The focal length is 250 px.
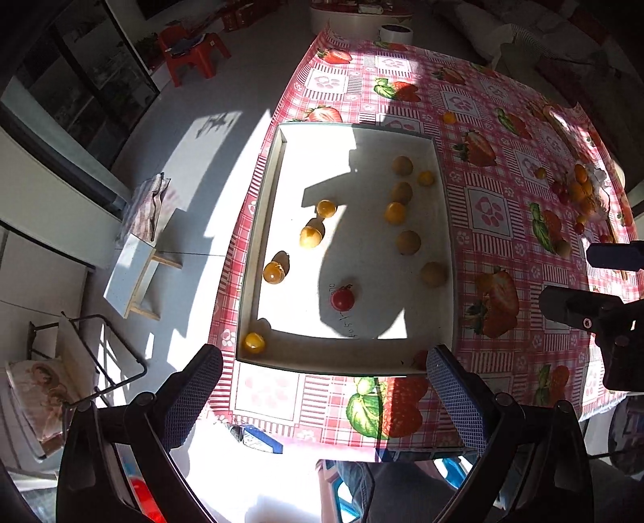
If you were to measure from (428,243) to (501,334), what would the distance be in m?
0.144

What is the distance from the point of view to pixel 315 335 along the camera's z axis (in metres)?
0.241

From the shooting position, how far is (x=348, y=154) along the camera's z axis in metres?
0.294

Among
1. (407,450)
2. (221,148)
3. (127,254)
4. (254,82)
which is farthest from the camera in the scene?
(254,82)

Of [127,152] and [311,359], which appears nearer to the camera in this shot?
[311,359]

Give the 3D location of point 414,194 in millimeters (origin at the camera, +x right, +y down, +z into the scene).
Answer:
(110, -98, 277)

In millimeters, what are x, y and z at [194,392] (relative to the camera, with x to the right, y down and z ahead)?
(-47, 43, 74)

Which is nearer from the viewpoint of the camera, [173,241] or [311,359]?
[311,359]

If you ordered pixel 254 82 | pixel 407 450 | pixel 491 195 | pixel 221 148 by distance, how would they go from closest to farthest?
pixel 407 450 < pixel 491 195 < pixel 221 148 < pixel 254 82

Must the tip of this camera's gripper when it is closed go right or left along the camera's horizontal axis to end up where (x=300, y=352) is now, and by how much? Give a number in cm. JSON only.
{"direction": "left", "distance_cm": 2.4}

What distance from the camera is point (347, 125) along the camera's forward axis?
0.899ft

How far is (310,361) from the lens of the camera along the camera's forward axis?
0.771ft

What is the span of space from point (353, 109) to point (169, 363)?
0.992 meters

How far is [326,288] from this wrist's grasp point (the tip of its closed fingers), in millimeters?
123

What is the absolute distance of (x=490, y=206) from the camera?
0.272 m

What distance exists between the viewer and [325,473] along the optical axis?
59.8 centimetres

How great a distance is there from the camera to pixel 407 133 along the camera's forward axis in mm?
272

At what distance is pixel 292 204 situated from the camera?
27.8cm

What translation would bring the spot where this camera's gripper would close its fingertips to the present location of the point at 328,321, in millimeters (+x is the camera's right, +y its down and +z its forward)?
(4, 12, 114)

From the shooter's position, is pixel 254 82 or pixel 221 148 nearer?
pixel 221 148

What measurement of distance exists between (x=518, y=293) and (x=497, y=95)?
460 millimetres

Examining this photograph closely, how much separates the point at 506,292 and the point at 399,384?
0.173 meters

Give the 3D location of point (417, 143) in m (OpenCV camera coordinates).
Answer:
(0.123, -0.175, 0.282)

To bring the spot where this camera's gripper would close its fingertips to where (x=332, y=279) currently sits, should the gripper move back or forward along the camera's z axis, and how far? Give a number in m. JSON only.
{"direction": "forward", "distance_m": 0.124}

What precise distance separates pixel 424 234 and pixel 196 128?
1396 mm

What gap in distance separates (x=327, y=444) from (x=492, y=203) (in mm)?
359

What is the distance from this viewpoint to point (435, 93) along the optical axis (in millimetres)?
337
